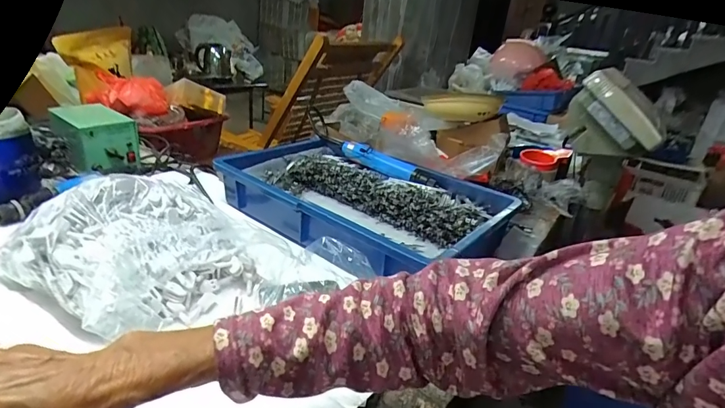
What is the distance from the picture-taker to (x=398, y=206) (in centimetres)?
67.8

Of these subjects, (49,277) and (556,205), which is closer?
(49,277)

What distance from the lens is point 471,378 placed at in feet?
0.889

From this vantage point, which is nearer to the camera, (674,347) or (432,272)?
(674,347)

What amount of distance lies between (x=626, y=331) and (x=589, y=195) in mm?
689

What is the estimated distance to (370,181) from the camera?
72.7cm

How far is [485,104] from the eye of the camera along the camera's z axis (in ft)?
3.127

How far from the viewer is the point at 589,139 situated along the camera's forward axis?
722 millimetres

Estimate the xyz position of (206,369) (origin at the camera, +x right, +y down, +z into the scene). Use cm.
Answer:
(-9.1, 9.7, 23.8)

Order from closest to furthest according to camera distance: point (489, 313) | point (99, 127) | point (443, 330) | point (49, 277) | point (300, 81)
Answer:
point (489, 313), point (443, 330), point (49, 277), point (99, 127), point (300, 81)

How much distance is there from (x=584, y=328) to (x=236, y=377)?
204mm

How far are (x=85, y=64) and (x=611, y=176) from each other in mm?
1379

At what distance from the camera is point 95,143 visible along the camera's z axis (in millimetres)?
750

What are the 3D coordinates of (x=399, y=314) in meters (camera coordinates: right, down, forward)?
(0.025, 0.075, 0.276)

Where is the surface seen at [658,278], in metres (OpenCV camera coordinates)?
(0.153, 0.038, 0.211)

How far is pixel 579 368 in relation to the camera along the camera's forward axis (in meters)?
0.243

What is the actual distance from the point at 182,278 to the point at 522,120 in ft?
4.764

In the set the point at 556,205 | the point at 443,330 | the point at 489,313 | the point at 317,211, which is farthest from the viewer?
the point at 556,205

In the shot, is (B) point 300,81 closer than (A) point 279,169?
No

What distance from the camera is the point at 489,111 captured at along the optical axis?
0.979 meters

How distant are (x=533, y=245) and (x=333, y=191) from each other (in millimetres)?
371

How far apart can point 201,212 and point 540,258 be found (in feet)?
1.380

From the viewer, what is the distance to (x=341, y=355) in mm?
266
